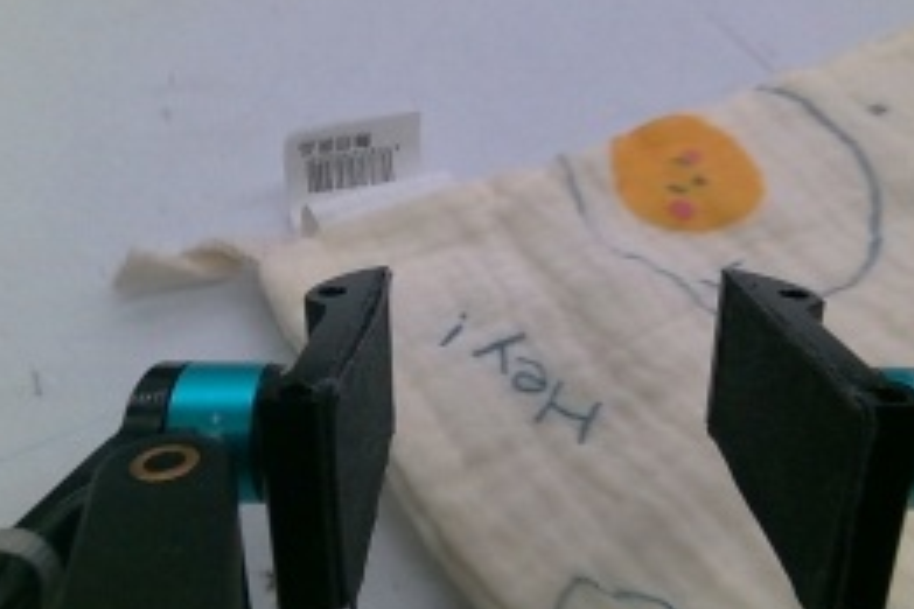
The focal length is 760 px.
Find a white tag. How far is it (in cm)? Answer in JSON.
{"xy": [351, 155], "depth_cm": 17.3}
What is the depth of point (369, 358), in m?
0.09
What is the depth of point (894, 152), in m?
0.19
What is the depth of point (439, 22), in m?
0.21
